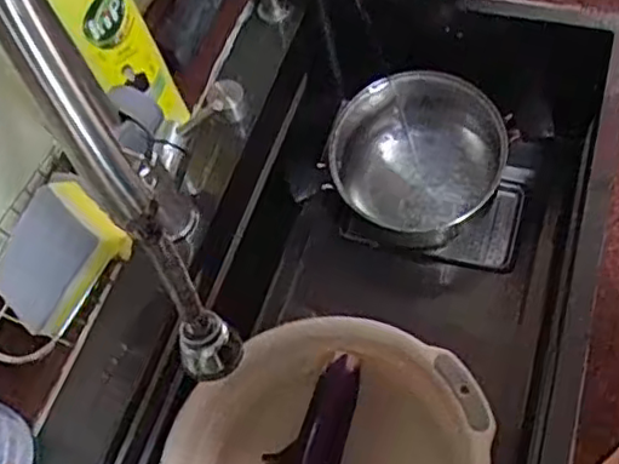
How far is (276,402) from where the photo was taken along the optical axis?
0.777 meters

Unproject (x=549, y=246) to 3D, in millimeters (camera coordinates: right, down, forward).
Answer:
(300, 18, 891)

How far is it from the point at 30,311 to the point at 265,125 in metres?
0.438

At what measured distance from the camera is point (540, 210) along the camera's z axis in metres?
0.906

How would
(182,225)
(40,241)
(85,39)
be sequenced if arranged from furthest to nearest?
(182,225) > (85,39) > (40,241)

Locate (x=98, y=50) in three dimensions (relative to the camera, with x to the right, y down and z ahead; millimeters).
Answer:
(-180, -157, 667)

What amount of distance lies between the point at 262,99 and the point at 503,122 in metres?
0.289

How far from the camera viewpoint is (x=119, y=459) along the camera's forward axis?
0.680 metres

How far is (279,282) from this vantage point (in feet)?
3.348

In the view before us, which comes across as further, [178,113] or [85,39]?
[178,113]

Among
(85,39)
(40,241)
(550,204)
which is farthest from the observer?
(550,204)

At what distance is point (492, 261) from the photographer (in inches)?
36.32

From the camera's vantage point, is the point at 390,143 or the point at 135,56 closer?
the point at 135,56

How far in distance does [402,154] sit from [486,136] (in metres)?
0.109

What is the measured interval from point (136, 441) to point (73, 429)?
15.7 cm

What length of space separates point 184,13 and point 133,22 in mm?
122

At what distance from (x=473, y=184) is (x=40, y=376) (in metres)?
0.536

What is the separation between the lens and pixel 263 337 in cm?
77.3

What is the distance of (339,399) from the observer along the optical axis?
0.740 meters

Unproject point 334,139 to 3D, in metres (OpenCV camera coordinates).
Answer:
(0.031, -0.109, 0.874)

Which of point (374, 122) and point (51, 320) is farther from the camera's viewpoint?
point (374, 122)

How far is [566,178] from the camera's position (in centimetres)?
86.8

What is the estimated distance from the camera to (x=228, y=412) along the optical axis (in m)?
0.773
